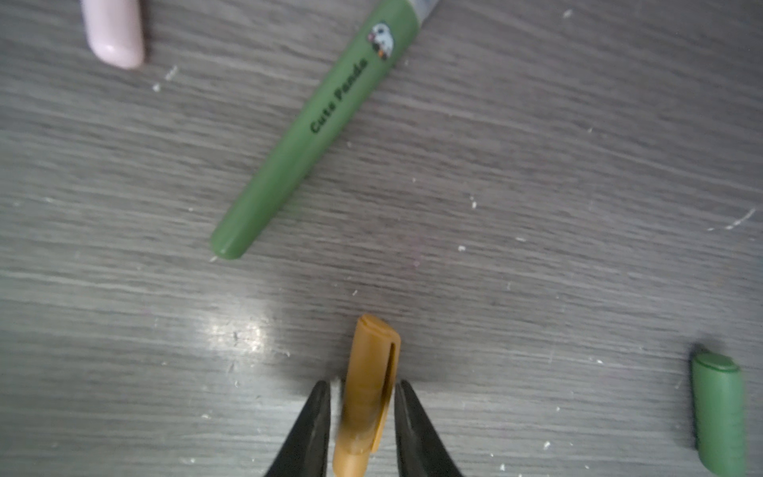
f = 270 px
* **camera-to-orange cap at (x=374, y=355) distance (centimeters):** 8.5
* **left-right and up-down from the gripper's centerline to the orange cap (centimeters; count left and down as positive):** [-0.2, -1.9]
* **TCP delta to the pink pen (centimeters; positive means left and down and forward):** [+6.1, -10.4, +1.6]
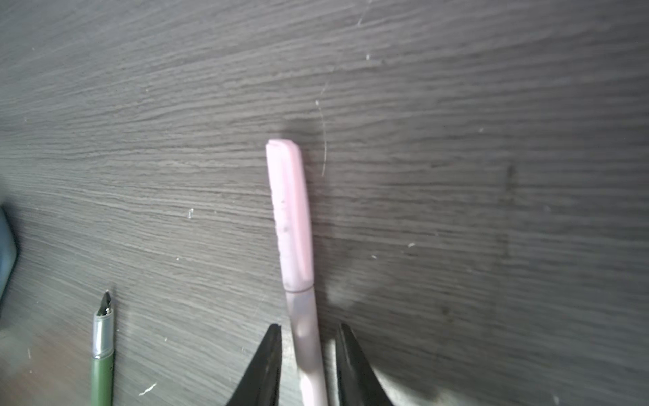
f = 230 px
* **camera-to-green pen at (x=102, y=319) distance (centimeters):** 15.8
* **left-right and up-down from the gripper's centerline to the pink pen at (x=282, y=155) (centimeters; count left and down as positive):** [+1.2, -6.6]
